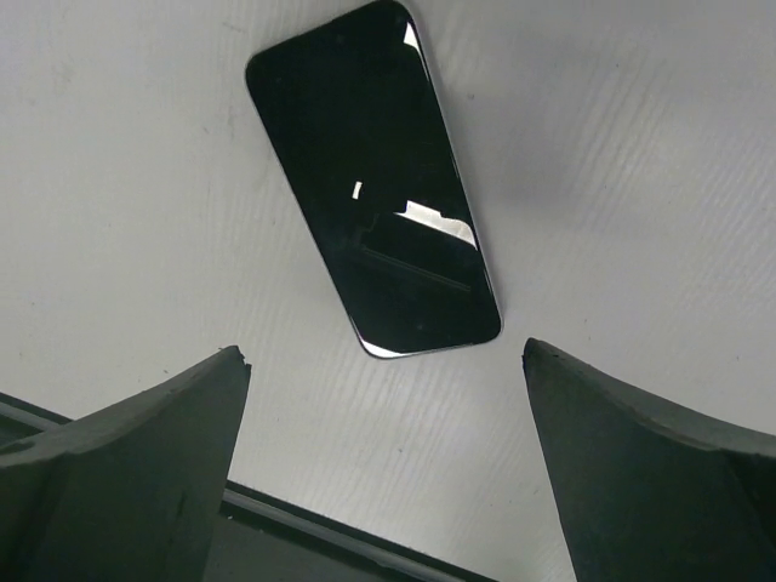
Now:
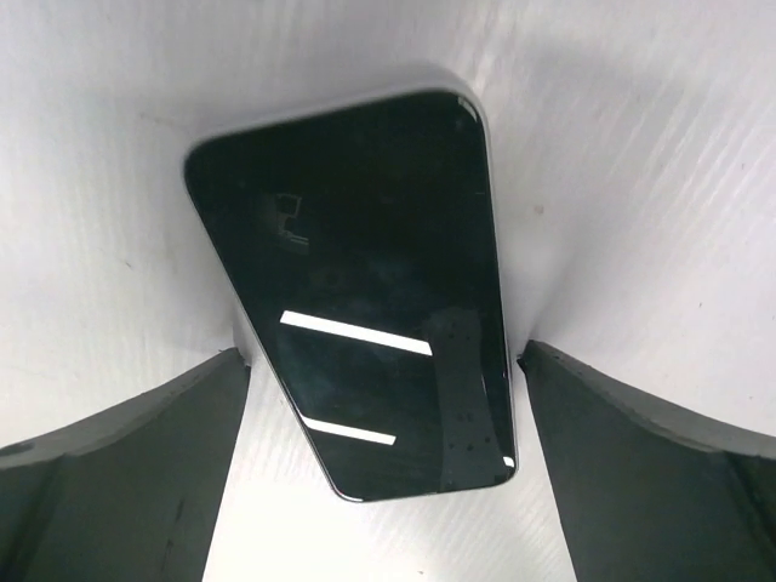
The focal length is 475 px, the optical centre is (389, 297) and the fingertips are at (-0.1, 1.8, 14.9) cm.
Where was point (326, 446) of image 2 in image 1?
[353, 306]
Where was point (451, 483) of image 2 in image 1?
[450, 338]
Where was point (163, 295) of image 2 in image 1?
[225, 155]
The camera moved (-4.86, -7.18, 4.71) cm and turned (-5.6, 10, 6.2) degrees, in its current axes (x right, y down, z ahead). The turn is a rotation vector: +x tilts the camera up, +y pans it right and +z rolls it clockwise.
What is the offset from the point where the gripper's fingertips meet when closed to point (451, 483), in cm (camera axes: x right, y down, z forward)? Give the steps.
Match in image 1: (450, 338)
Lens distortion: small
Corrected for the turn = (450, 338) rotated by (5.6, -10, -6.2) degrees = (368, 289)
Disparity in y = 289 - 483 = -194 px
Pixels from centre = 289 - 297 = -8 px
Depth = (focal length * move down - pixels from centre * move ahead) / disparity = (475 * (-7.18) - (-8) * 4.71) / (-194) = (-3410.5 - (-37.68)) / (-194) = -3372.82 / (-194) = 17.4 cm
Right of the camera = (x - centre x) * depth / focal length = (451 - 389) * 17.4 / 475 = 2.3 cm
Down from the camera = (y - centre y) * depth / focal length = (483 - 297) * 17.4 / 475 = 6.8 cm
Offset = (right, down, depth) - fingertips = (2.3, 6.8, 17.4) - (-0.1, 1.8, 14.9) = (2.4, 5.0, 2.5) cm
Between the fingers? no
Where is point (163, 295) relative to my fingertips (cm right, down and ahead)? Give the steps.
Match in image 1: (225, 155)
Lens distortion: small
Corrected for the turn = (225, 155) rotated by (5.6, -10, -6.2) degrees = (98, 114)
Disparity in y = 114 - 295 = -181 px
Pixels from centre = 114 - 297 = -183 px
Depth = (focal length * move down - pixels from centre * move ahead) / disparity = (475 * (-7.18) - (-183) * 4.71) / (-181) = (-3410.5 - (-861.93)) / (-181) = -2548.57 / (-181) = 14.1 cm
Right of the camera = (x - centre x) * depth / focal length = (163 - 389) * 14.1 / 475 = -6.7 cm
Down from the camera = (y - centre y) * depth / focal length = (295 - 297) * 14.1 / 475 = -0.1 cm
Offset = (right, down, depth) - fingertips = (-6.7, -0.1, 14.1) - (-0.1, 1.8, 14.9) = (-6.6, -1.9, -0.8) cm
Between the fingers? no
